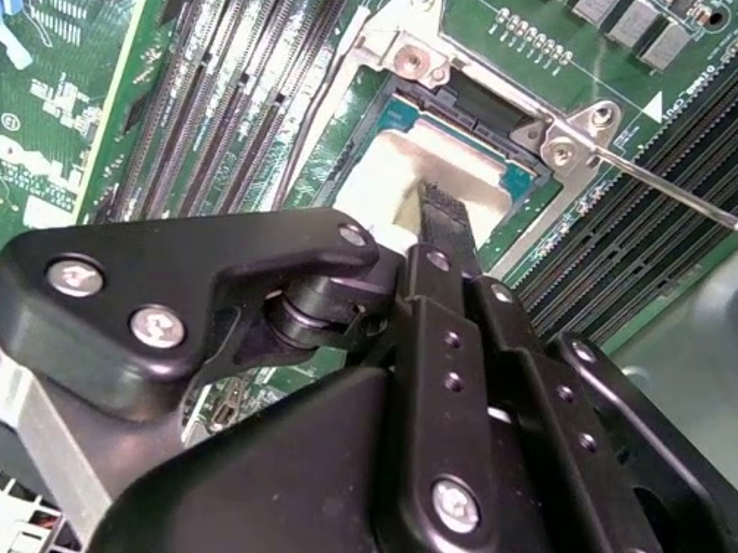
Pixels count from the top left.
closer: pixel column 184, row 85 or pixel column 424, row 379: Pixel column 424, row 379
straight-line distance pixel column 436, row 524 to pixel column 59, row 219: 0.17 m
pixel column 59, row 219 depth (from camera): 0.18 m
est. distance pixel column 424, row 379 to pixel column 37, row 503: 0.24 m
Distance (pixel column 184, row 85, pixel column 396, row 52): 0.06 m
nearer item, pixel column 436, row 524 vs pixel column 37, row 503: Pixel column 436, row 524
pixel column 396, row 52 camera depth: 0.14 m
